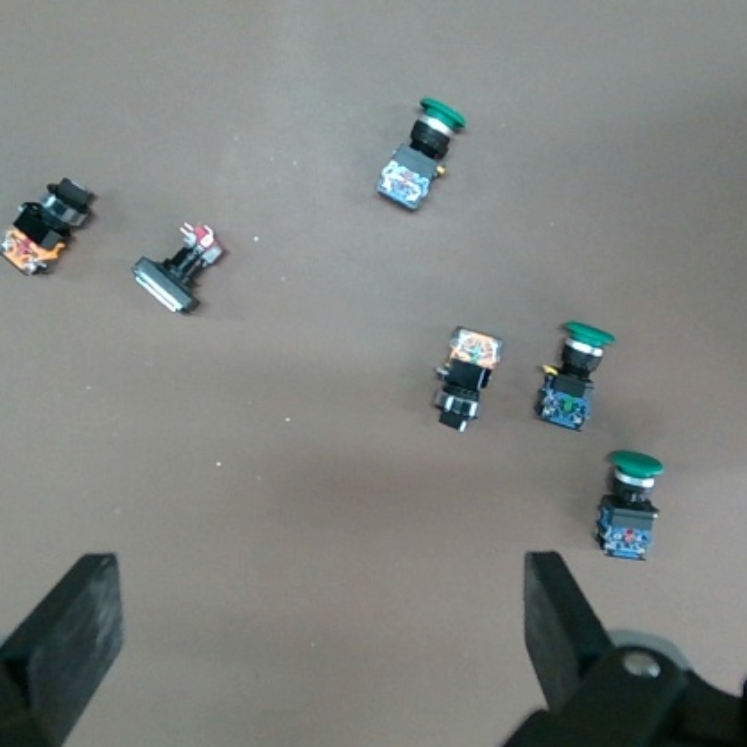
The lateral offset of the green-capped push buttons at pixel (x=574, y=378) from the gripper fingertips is 17.0 centimeters to the right.
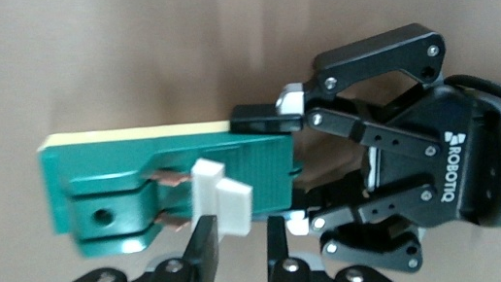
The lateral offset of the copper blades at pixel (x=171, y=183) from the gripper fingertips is 3.1 centimeters to the left.
